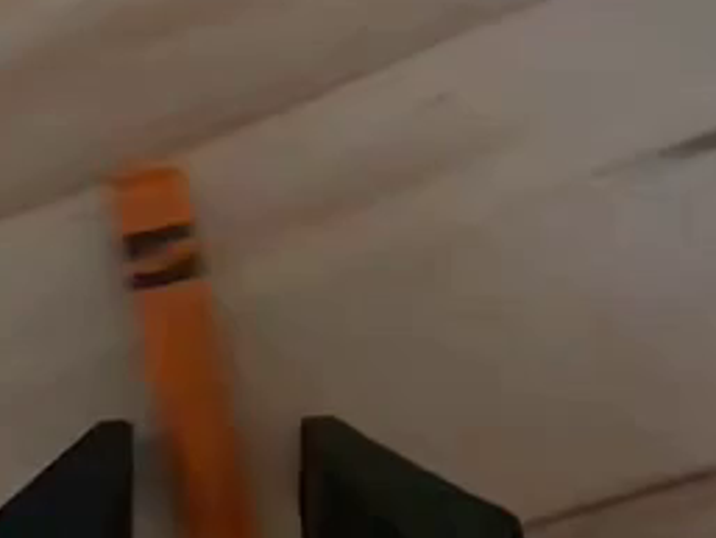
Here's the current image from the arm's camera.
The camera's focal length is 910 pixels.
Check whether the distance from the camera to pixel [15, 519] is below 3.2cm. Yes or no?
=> No.
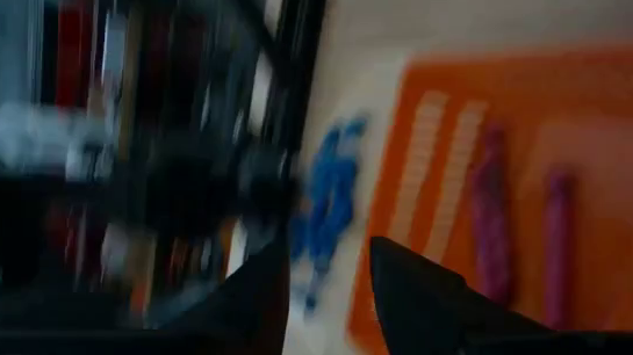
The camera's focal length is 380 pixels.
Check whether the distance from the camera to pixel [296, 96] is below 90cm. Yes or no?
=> Yes.
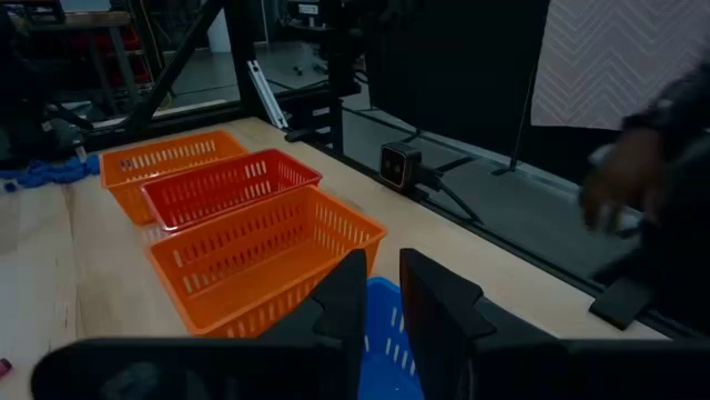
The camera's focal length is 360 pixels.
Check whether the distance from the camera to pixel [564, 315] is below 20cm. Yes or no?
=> No.
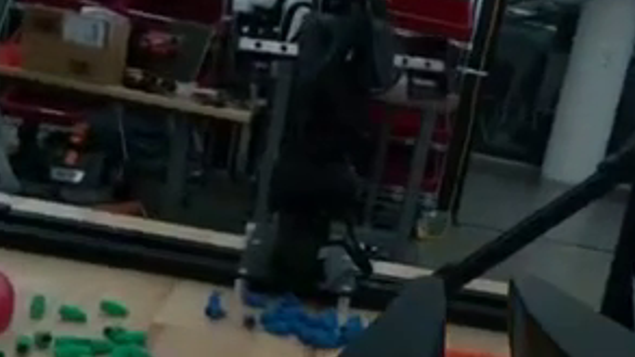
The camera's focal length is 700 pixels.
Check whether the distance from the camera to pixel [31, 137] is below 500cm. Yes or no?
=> Yes.
